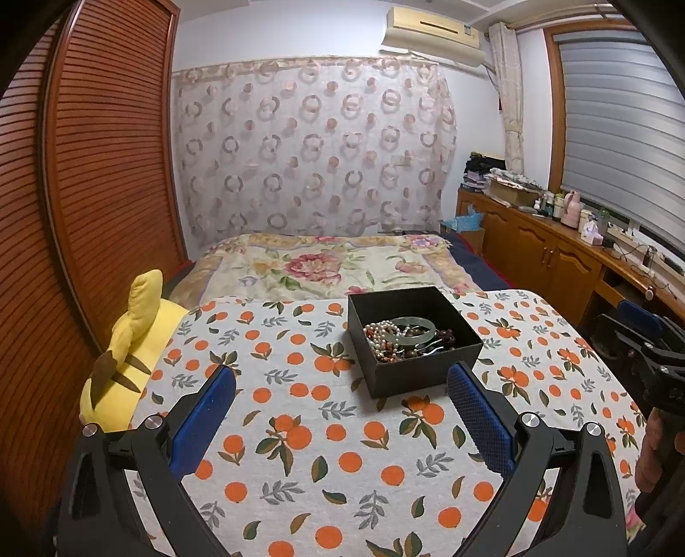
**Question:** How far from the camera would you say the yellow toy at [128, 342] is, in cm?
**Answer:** 37.0 cm

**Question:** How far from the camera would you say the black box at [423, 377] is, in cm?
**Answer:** 26.2 cm

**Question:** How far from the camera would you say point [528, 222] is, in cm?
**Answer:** 134.5 cm

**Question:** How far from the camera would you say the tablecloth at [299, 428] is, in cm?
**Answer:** 23.2 cm

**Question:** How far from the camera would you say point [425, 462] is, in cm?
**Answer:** 19.7 cm

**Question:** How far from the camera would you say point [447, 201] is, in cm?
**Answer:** 215.7 cm

